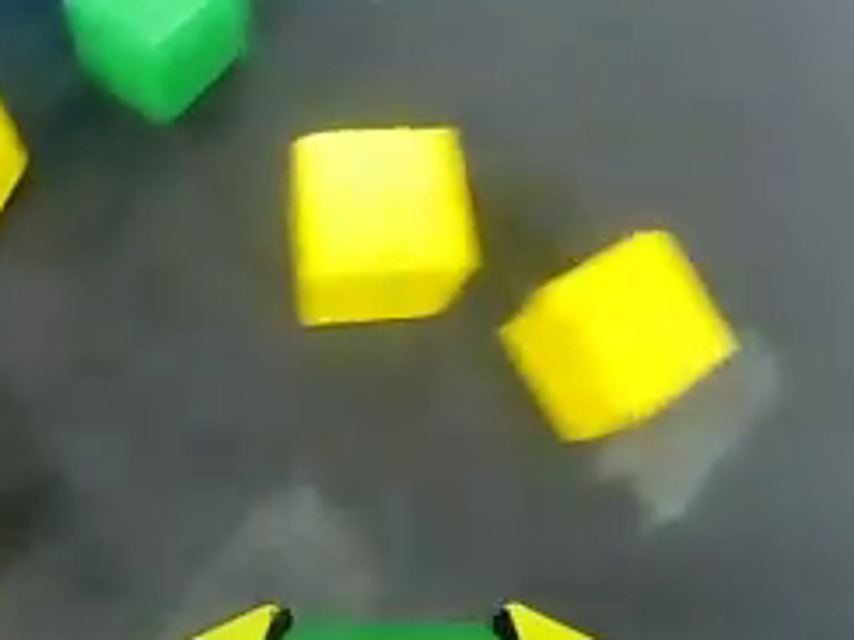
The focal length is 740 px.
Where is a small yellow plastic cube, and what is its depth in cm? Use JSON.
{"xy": [617, 337], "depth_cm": 13.5}
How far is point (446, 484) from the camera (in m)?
0.15
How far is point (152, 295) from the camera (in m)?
0.15
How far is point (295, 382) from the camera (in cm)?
15.2
